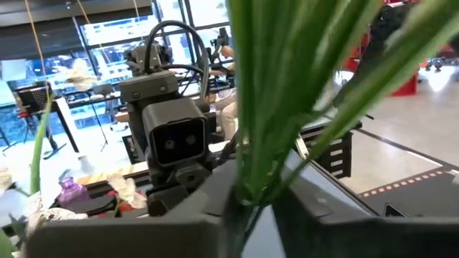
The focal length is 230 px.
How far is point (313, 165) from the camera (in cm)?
64.8
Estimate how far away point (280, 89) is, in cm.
6.8
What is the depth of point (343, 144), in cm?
82.4
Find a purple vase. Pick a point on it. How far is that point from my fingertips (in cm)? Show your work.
Where the fingertips would meet: at (253, 171), depth ≈ 11.0 cm
Purple vase: at (74, 193), depth ≈ 54.8 cm
Ahead = object depth - fingertip depth = 54.8 - 11.0 = 43.8 cm
Right of the fingertips ≈ -38.6 cm
Down from the fingertips ≈ 13.0 cm
Distance = √(ahead² + right² + down²) = √(43.8² + (-38.6)² + 13.0²) = 59.8 cm
